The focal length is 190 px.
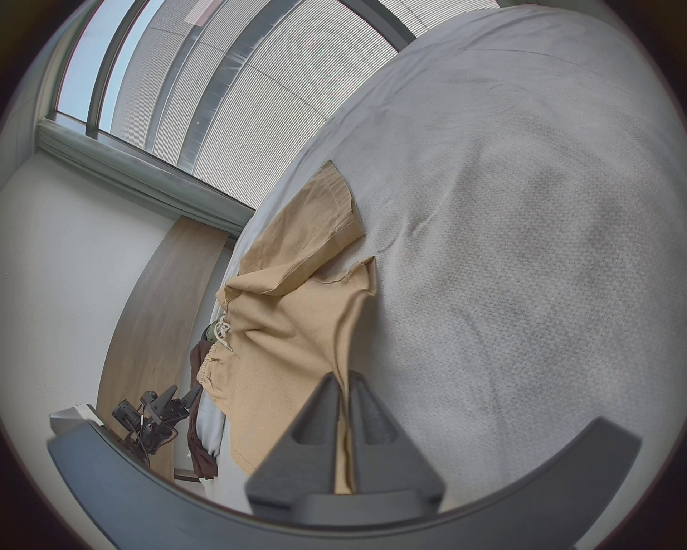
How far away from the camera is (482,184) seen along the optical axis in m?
0.08

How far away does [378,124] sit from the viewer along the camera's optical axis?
22.8cm

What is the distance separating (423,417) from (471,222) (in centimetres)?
10.0

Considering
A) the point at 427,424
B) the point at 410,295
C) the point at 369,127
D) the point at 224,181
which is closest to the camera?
the point at 427,424

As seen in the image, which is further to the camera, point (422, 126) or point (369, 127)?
point (369, 127)

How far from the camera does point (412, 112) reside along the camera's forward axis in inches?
6.73

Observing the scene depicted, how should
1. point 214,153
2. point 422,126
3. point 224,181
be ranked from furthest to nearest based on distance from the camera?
point 224,181 → point 214,153 → point 422,126

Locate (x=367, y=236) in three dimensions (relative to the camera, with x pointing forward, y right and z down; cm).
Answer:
(14.8, 2.0, -3.1)

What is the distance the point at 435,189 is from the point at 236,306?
25.8 centimetres

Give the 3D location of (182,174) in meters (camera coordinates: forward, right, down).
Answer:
(0.904, -1.075, -0.669)

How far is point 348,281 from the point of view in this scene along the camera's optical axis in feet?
0.41

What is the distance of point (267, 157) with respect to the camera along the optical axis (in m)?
0.98

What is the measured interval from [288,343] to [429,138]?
225 mm

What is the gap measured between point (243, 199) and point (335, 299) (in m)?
1.38

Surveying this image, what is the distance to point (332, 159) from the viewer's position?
1.028 feet

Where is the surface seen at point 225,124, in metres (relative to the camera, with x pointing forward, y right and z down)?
(0.778, -0.681, -0.876)

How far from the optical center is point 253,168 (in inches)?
40.12

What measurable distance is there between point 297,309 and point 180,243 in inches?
51.63

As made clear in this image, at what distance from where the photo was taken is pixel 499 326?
61 mm

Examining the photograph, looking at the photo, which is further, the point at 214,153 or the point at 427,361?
the point at 214,153

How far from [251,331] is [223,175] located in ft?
4.19

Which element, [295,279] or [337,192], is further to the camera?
[337,192]

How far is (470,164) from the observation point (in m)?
0.09
